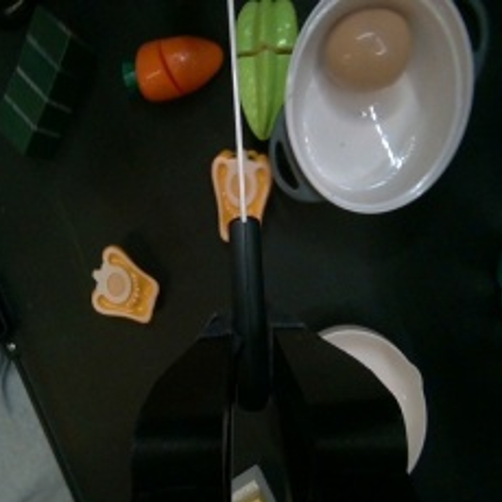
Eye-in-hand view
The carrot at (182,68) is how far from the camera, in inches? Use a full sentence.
From the viewpoint of this photo, the carrot at (182,68) is 10.7 in away.

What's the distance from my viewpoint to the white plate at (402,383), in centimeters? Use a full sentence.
The white plate at (402,383) appears at a camera distance of 26.7 cm.

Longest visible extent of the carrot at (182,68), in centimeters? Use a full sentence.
The estimate for the length of the carrot at (182,68) is 7.0 cm.

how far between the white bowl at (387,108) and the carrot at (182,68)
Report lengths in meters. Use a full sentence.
A straight line from the white bowl at (387,108) to the carrot at (182,68) would be 0.165 m long.

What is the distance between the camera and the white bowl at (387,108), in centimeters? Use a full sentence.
The range from the camera to the white bowl at (387,108) is 27.1 cm.

